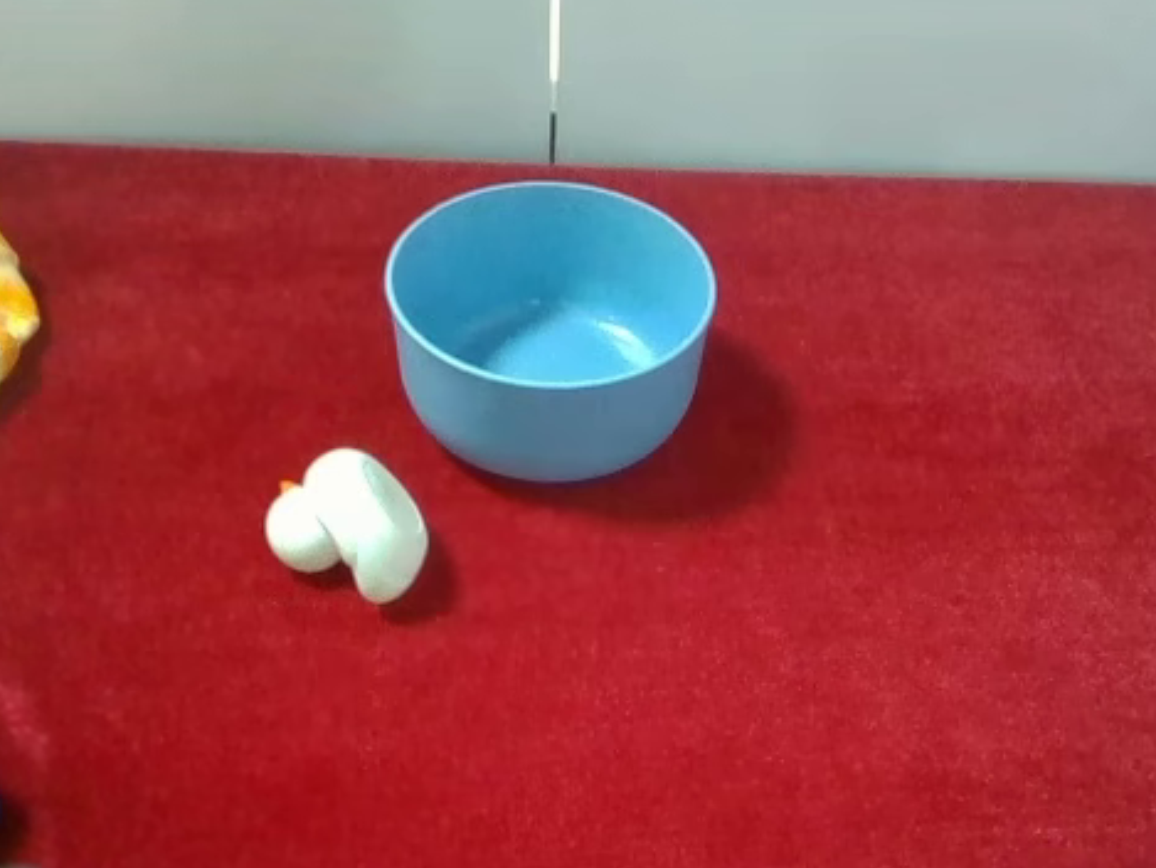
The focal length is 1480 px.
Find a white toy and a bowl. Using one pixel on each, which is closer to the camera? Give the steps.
White toy: at (351, 516), depth ≈ 47.0 cm
Bowl: at (553, 302), depth ≈ 58.7 cm
Compare the depths: 47.0 < 58.7
Closer to the camera: white toy
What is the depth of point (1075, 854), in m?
0.440
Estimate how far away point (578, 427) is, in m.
0.496
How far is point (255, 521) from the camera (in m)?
0.512
